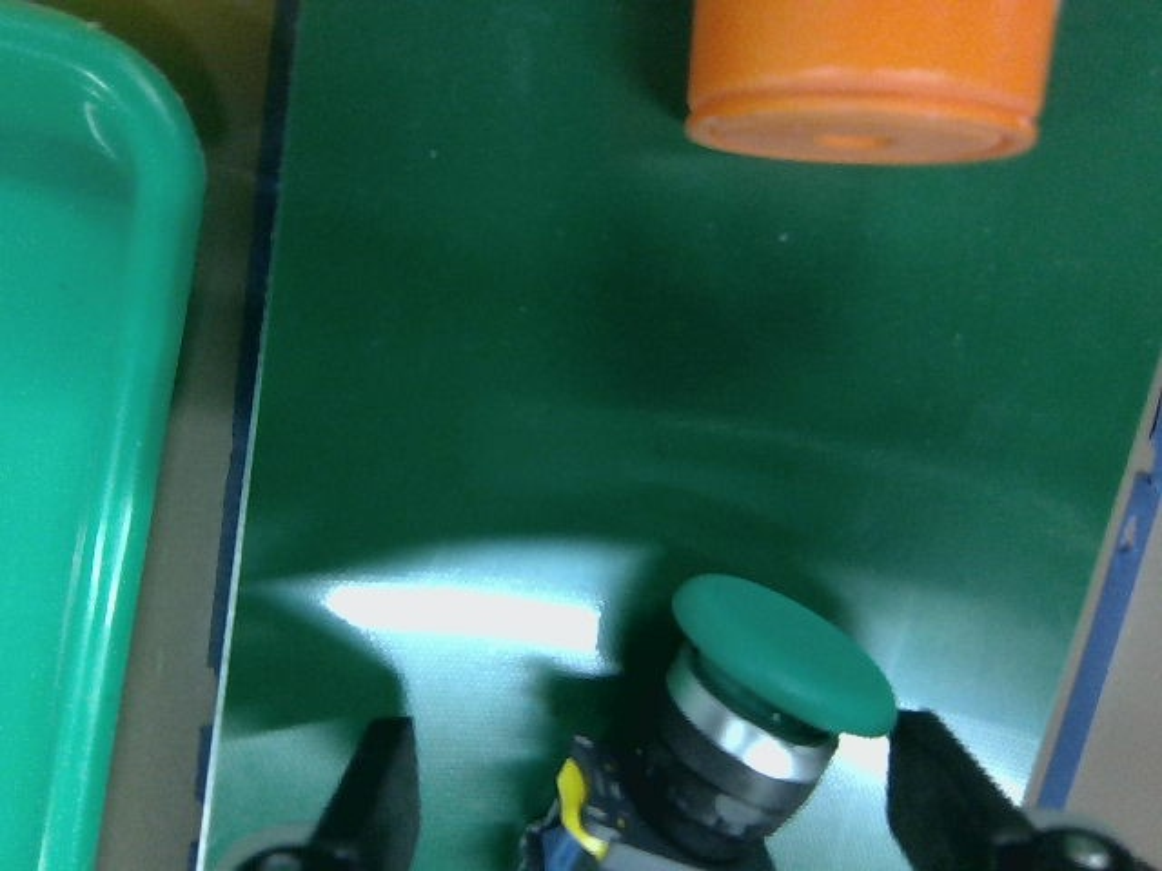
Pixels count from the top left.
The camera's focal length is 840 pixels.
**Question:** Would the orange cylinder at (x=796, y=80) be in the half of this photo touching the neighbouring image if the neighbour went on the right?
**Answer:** Yes.

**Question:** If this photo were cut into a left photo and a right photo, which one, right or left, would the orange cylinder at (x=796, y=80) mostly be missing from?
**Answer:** Left.

